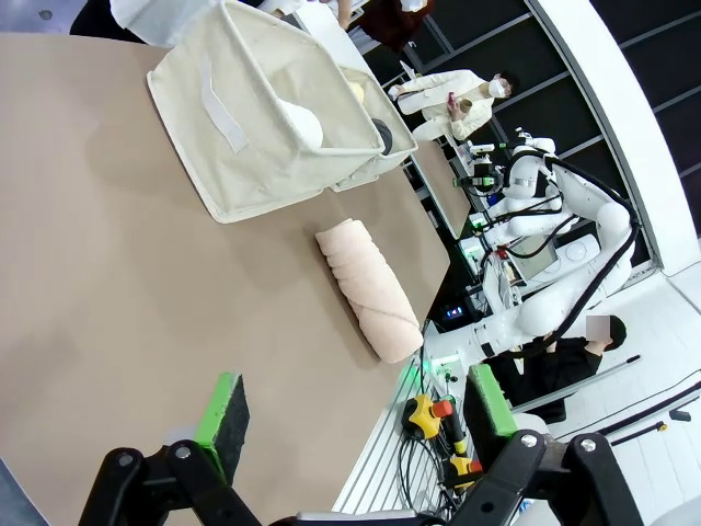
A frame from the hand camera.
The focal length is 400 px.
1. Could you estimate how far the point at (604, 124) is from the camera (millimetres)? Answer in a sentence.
The point at (604, 124) sits 3479 millimetres from the camera.
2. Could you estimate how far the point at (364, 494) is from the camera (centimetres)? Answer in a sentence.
Measured from the camera, the point at (364, 494) is 63.2 centimetres away.
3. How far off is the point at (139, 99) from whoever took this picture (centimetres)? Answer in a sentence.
The point at (139, 99) lies at roughly 37.4 centimetres from the camera.
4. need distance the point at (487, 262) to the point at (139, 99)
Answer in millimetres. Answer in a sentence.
The vector from the point at (487, 262) to the point at (139, 99) has a length of 2279 millimetres.
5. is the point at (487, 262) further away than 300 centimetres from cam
no
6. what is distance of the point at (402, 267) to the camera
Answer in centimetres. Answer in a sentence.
The camera sees the point at (402, 267) at a depth of 82.1 centimetres.
